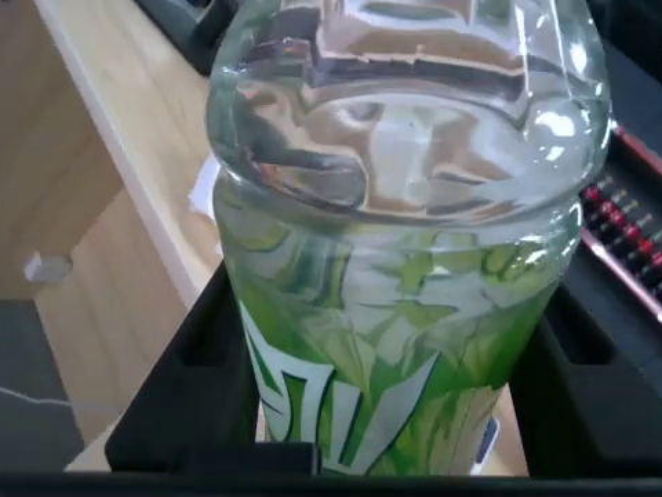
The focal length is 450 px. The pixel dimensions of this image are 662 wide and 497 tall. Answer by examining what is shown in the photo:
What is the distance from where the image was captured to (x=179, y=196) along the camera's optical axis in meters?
0.45

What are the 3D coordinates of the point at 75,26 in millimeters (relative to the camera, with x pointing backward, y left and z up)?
(-569, 327, 283)

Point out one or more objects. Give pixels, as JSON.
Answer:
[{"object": "bottle", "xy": [404, 249]}]

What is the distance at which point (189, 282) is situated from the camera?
36.9cm

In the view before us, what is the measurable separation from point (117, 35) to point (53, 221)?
77.5 centimetres

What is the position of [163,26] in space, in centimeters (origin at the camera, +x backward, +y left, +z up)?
(-78.7, 29.8, 39.1)

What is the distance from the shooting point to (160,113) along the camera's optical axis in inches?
22.18

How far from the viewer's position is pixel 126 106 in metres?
0.52

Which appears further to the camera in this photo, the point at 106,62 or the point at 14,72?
the point at 14,72

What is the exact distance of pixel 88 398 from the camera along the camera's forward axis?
1.35 metres

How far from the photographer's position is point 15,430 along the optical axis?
1.13m

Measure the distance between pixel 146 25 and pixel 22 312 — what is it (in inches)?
40.62

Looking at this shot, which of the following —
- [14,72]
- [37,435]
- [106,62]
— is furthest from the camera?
[37,435]

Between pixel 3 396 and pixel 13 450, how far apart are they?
14.8 cm

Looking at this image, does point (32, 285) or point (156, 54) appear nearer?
point (156, 54)

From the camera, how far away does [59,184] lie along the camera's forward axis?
1145mm

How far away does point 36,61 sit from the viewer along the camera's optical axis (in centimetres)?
91.2

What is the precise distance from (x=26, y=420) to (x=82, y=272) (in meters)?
0.46
